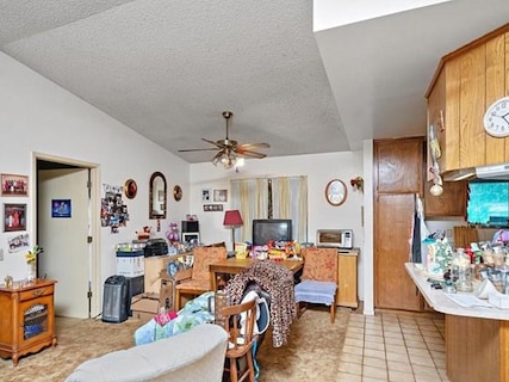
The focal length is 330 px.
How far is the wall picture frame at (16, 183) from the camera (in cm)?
334.6
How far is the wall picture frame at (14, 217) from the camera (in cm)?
335.7
